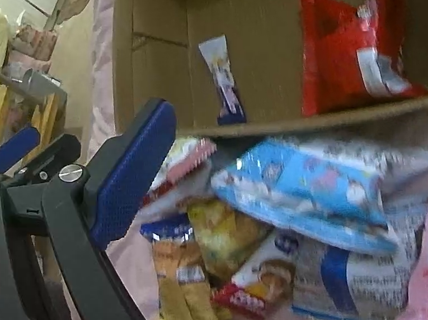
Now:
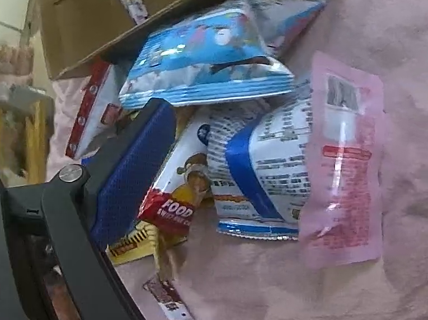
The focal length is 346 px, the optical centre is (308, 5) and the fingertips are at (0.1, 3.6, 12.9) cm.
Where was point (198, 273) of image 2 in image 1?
out of view
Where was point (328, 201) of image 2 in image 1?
[417, 312]
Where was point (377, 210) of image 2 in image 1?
out of view
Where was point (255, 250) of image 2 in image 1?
out of view
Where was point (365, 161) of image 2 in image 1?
out of view
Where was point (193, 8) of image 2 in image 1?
[321, 132]
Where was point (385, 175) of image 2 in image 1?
out of view
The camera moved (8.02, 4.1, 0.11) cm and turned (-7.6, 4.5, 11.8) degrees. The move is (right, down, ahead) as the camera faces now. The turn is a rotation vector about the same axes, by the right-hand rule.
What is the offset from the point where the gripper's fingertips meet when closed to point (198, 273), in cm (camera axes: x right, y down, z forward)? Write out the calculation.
In image 1: out of view, so can't triangulate
Depth by eye ≈ 19.3 cm
Right of the camera ≈ -8.3 cm
Down from the camera ≈ 20.4 cm
From the fingertips = (right, down, depth) − fingertips = (-8.3, 20.4, 19.3) − (0.1, 3.6, 12.9) = (-8.4, 16.8, 6.4) cm
Between the fingers? no
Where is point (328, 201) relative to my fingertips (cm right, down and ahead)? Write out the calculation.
In image 1: (417, 312)
Lens distortion: too large to triangulate
Depth by eye ≈ 14.8 cm
Right of the camera ≈ 1.0 cm
Down from the camera ≈ 9.5 cm
From the fingertips = (right, down, depth) − fingertips = (1.0, 9.5, 14.8) − (0.1, 3.6, 12.9) = (0.9, 5.9, 1.9) cm
Between the fingers? no
